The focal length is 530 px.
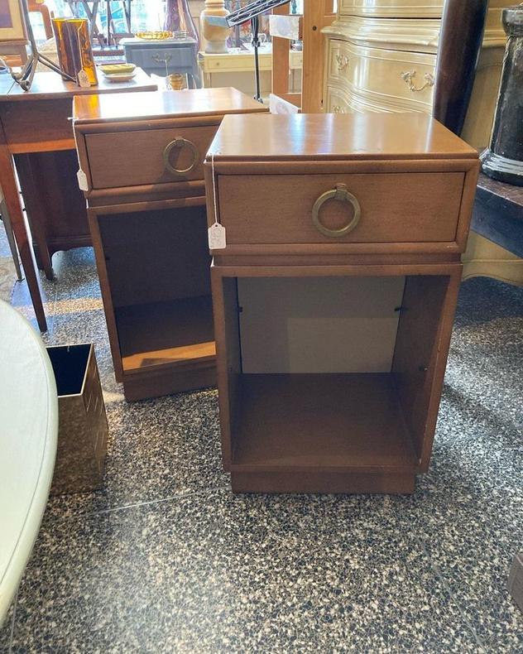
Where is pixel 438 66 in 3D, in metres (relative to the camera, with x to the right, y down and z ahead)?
(0.46, -0.68, 1.40)

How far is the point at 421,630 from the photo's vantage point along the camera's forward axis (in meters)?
0.90

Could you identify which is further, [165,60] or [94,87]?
[165,60]

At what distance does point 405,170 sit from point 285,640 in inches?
31.1

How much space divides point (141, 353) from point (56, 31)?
103 cm

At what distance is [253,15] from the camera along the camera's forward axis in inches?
71.7

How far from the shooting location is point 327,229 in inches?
33.6

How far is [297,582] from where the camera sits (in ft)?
3.24

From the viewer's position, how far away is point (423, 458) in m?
1.08

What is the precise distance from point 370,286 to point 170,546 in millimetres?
711

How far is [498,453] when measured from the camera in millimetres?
1271

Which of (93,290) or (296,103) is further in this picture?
(296,103)

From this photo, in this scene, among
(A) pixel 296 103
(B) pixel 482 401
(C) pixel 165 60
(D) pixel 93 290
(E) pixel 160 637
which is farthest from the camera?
(C) pixel 165 60

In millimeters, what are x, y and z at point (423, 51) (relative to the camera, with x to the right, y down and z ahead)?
(466, -793, 1537)

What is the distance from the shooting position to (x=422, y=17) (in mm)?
1530

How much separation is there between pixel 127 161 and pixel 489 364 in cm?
116

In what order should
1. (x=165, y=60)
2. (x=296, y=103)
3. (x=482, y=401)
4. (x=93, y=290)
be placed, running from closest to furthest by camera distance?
(x=482, y=401) < (x=93, y=290) < (x=296, y=103) < (x=165, y=60)

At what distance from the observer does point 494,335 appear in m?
1.74

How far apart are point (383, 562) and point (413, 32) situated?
1.43 m

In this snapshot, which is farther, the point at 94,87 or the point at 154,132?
the point at 94,87

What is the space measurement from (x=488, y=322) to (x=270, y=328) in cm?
92

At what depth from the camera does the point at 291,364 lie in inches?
53.4

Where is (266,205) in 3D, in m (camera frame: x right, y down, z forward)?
(0.01, -0.19, 0.85)
